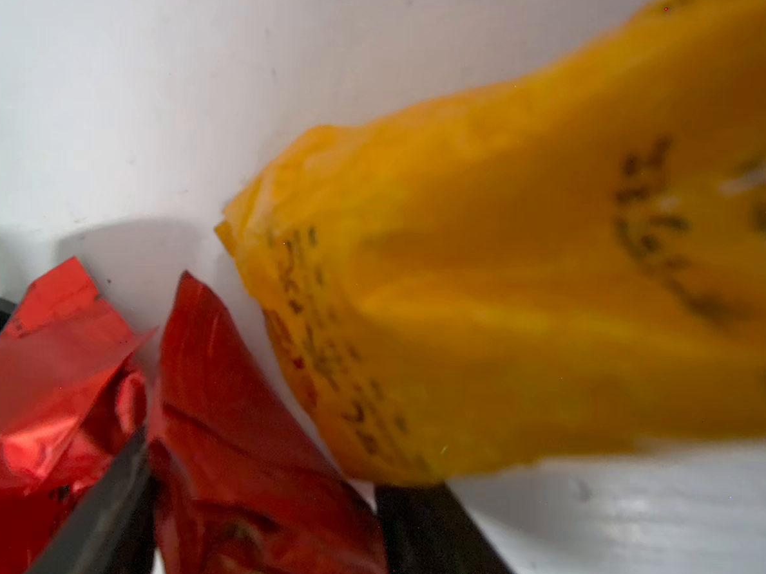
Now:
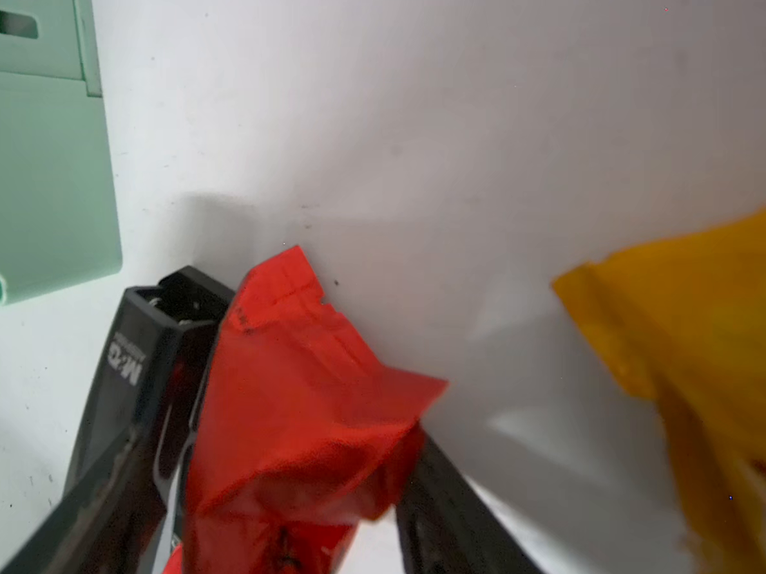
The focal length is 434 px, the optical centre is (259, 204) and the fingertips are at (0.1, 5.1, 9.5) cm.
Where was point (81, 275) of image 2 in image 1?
out of view
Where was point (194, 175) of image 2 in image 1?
out of view
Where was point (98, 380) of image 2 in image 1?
out of view
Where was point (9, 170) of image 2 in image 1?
out of view
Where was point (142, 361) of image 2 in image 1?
out of view
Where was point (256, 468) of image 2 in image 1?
[0, 441]
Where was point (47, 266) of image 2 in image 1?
out of view
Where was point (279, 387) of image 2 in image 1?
[33, 371]
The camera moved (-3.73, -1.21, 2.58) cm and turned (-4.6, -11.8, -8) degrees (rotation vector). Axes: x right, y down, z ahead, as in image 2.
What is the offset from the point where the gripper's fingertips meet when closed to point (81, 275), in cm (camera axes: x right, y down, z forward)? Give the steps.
Match in image 1: out of view, so can't triangulate
Depth ≈ 15.1 cm
Right of the camera ≈ -6.2 cm
Down from the camera ≈ 2.3 cm
From the fingertips = (right, down, depth) - fingertips = (-6.2, 2.3, 15.1) - (0.1, 5.1, 9.5) = (-6.3, -2.8, 5.6) cm
Would the fingertips close on that exact spot? no
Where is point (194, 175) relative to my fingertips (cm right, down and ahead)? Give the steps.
Match in image 1: out of view, so can't triangulate
Depth ≈ 13.1 cm
Right of the camera = (x - centre x) * depth / focal length = (194 - 259) * 13.1 / 434 = -2.0 cm
Down from the camera = (y - centre y) * depth / focal length = (175 - 204) * 13.1 / 434 = -0.9 cm
From the fingertips = (right, down, depth) - fingertips = (-2.0, -0.9, 13.1) - (0.1, 5.1, 9.5) = (-2.1, -6.0, 3.6) cm
Would the fingertips close on that exact spot? no
